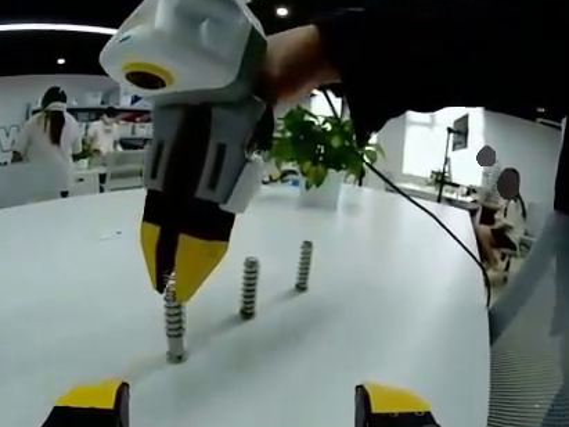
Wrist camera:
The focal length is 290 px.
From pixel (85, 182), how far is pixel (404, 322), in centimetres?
~293.7 centimetres.
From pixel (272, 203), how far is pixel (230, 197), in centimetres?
~77.9 centimetres.
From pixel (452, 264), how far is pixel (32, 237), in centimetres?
~81.7 centimetres.
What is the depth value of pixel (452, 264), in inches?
~19.5 inches.
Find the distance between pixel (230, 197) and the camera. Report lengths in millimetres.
~159 millimetres.
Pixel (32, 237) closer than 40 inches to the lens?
Yes.
